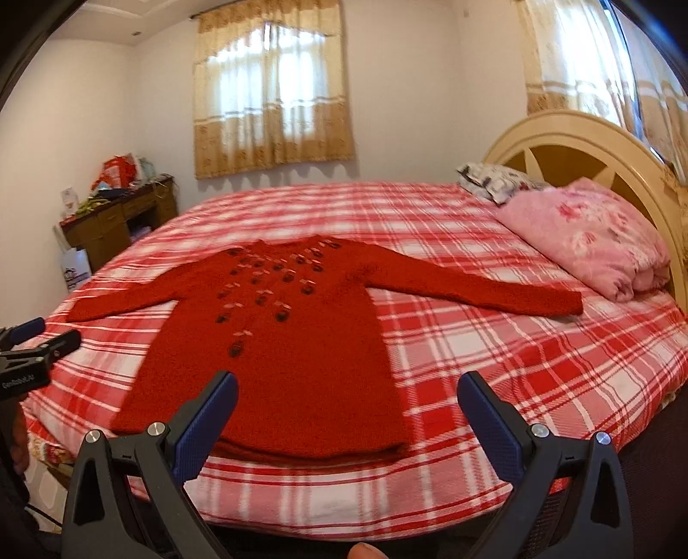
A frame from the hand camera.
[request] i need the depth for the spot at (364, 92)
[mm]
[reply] 1778 mm
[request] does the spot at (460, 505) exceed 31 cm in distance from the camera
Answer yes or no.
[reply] No
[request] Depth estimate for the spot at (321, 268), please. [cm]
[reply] 51.1 cm
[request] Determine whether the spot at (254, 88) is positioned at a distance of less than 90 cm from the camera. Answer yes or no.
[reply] No
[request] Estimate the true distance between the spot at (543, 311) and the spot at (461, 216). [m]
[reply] 0.567 m
